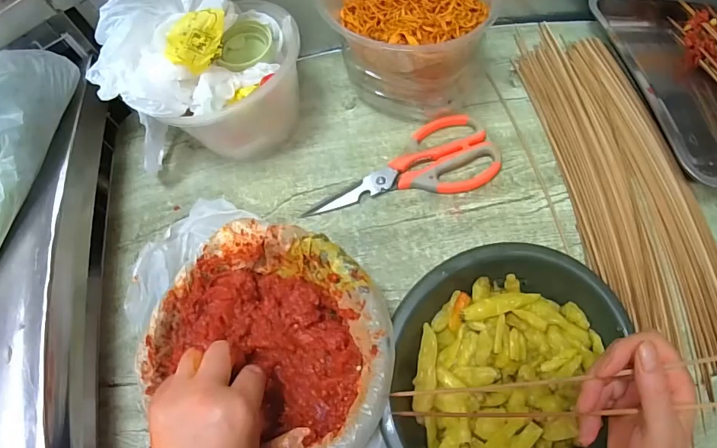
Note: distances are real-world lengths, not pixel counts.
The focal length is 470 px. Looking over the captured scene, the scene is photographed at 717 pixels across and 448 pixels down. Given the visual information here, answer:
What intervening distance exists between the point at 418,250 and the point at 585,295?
0.161 metres

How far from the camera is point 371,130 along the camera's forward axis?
505 mm

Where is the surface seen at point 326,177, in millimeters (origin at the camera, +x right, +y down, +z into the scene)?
(-32, -48, 489)

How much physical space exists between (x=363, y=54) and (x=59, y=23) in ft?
1.161

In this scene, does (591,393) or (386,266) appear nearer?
(591,393)

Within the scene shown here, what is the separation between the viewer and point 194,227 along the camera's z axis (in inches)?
17.47

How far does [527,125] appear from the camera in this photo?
19.04 inches

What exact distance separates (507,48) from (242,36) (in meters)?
0.314

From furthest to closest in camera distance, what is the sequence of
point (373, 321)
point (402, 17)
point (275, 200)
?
point (275, 200), point (402, 17), point (373, 321)

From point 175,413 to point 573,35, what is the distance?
2.019 feet

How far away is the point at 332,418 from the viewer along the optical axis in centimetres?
33.6

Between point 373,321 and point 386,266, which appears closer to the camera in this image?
point 373,321

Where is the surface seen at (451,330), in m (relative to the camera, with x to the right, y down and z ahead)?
(0.077, 0.084, 0.369)

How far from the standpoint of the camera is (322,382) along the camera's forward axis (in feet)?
1.160

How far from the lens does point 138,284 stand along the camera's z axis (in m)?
0.420

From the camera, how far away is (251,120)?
0.433 meters

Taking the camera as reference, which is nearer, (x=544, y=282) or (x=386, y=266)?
(x=544, y=282)

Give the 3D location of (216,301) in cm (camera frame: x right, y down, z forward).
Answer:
(-12.2, 6.6, 38.6)

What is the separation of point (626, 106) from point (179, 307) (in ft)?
1.707

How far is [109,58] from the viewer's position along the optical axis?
37.6cm

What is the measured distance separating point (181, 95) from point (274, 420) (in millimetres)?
299

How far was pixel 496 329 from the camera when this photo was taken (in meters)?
0.362

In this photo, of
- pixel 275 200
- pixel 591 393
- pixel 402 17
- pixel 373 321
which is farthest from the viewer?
pixel 275 200
